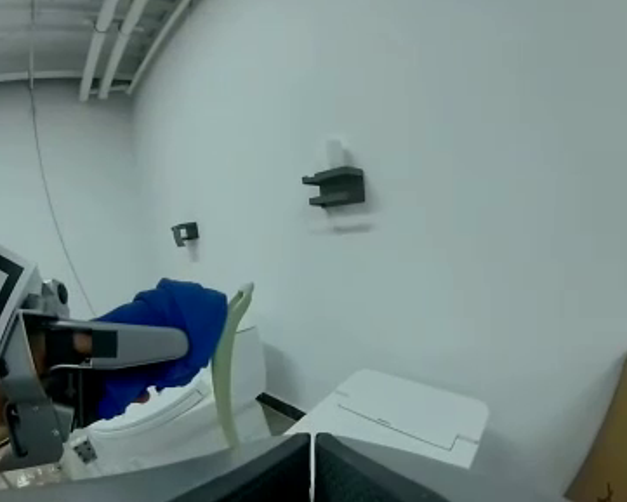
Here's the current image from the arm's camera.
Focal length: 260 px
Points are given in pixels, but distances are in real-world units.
The distance of the spot at pixel (162, 153) from the spot at pixel (165, 381) is about one hundred eighty-eight centimetres.
When the spot at pixel (528, 424) and the spot at pixel (162, 153) are compared by distance to the camera, the closer is the spot at pixel (528, 424).
Out of the spot at pixel (283, 151) and the spot at pixel (165, 381), the one further from the camera is the spot at pixel (283, 151).
The scene depth at the spot at pixel (157, 214) is one hundred eighty-five centimetres.
Along the camera's viewing axis, the spot at pixel (211, 275) is one hundred forty-three centimetres out.
The z-distance from the camera to the spot at pixel (202, 96) is one hundred twenty-six centimetres.
